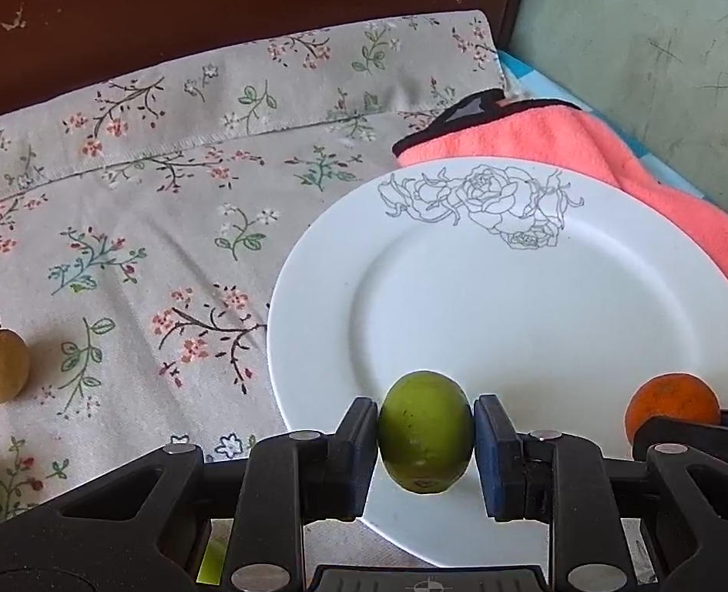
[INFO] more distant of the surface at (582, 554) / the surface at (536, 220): The surface at (536, 220)
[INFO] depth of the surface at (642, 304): 233 millimetres
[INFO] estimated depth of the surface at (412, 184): 264 millimetres
